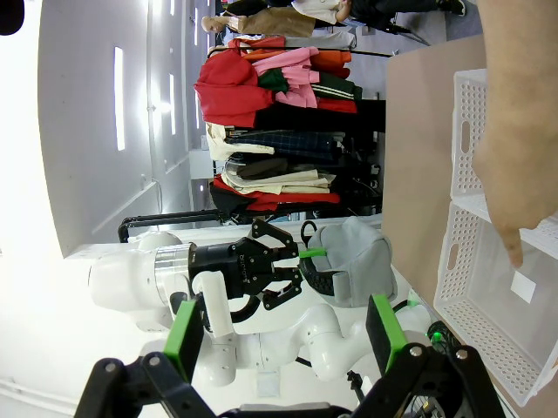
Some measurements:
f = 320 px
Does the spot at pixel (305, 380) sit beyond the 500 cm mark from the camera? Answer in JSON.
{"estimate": false}
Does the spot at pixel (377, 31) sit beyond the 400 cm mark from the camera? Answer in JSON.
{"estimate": false}
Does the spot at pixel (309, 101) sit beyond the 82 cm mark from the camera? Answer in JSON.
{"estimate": true}
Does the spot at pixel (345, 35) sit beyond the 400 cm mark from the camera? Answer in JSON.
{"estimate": false}
